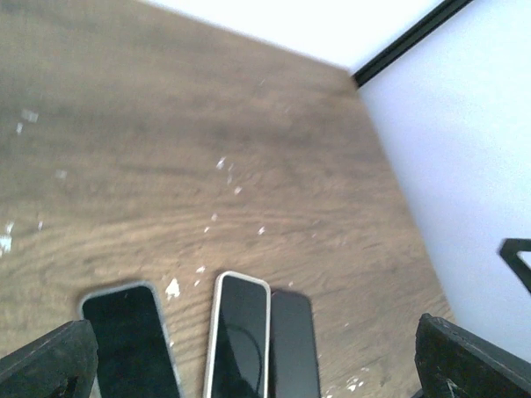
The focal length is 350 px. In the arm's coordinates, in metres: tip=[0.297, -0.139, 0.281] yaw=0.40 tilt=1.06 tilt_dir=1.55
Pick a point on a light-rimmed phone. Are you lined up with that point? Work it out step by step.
Light-rimmed phone: at (235, 391)
Spot straight below the gripper: (68, 377)
Error right in the picture ≈ 0.164 m
Error up in the picture ≈ -0.010 m
Picture right, in the arm's axes = (cos(yaw), sin(yaw)) = (cos(0.40), sin(0.40)) = (0.921, 0.389)
Picture up, in the arm's axes = (-sin(yaw), cos(yaw)) = (-0.389, 0.921)
Move = error right × picture right + error up × picture up = 0.164 × (0.921, 0.389) + (-0.010) × (-0.389, 0.921) = (0.155, 0.055) m
Target = tip + move = (0.297, -0.139) + (0.155, 0.055) = (0.452, -0.084) m
Distance to move = √(0.155² + 0.055²) = 0.164 m
Lined up (within 0.02 m)? 0.164 ≥ 0.02, so no
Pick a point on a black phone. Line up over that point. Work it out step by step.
Black phone: at (295, 378)
Spot straight below the gripper: (68, 377)
Error right in the picture ≈ 0.253 m
Error up in the picture ≈ 0.005 m
Picture right, in the arm's axes = (cos(yaw), sin(yaw)) = (cos(0.40), sin(0.40)) = (0.921, 0.389)
Picture up, in the arm's axes = (-sin(yaw), cos(yaw)) = (-0.389, 0.921)
Move = error right × picture right + error up × picture up = 0.253 × (0.921, 0.389) + 0.005 × (-0.389, 0.921) = (0.231, 0.103) m
Target = tip + move = (0.297, -0.139) + (0.231, 0.103) = (0.528, -0.036) m
Distance to move = √(0.231² + 0.103²) = 0.253 m
Lined up before moving (within 0.02 m)? 0.253 ≥ 0.02, so no
